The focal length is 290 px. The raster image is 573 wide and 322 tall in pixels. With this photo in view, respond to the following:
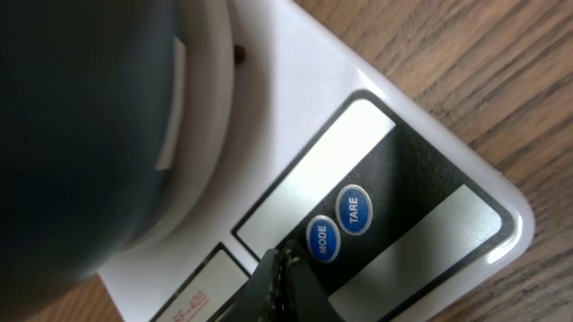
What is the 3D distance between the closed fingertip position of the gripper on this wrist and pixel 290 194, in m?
0.023

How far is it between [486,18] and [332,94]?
53mm

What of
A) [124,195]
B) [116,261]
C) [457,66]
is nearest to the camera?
[124,195]

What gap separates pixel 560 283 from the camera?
3.24 inches

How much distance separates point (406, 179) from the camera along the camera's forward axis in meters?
0.082

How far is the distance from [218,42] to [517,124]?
94mm

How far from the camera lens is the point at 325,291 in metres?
0.096

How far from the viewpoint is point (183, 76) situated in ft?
0.266

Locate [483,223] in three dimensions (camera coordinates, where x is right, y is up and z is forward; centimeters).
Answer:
(5.2, -1.6, 7.7)

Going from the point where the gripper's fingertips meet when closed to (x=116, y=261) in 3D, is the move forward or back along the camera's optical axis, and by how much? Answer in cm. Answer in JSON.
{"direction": "forward", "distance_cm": 3.8}

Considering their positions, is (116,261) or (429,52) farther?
(116,261)

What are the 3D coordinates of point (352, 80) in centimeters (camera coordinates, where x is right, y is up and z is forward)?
(1.9, 2.4, 8.5)

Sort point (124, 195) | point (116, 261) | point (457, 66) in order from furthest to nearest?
point (116, 261) > point (457, 66) > point (124, 195)

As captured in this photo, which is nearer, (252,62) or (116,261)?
(252,62)

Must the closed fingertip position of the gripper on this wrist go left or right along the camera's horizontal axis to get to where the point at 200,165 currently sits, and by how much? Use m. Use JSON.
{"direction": "left", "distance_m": 0.027}

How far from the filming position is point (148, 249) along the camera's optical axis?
0.124 metres

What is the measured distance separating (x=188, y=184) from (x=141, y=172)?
0.081 ft

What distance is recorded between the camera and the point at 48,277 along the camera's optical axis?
0.204 feet

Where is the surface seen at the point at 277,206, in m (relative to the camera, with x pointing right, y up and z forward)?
(-0.003, -0.015, 0.098)

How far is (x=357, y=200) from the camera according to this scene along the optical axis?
88 mm

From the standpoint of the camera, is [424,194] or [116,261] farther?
[116,261]

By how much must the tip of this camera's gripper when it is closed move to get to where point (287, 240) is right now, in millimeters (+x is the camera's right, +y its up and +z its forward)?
(1, 7, 3)

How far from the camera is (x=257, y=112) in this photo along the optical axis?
0.098m

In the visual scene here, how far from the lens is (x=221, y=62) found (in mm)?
91

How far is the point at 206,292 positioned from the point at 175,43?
9.1 cm

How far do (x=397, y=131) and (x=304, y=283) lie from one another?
4.8 centimetres

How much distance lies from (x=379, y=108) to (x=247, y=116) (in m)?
0.043
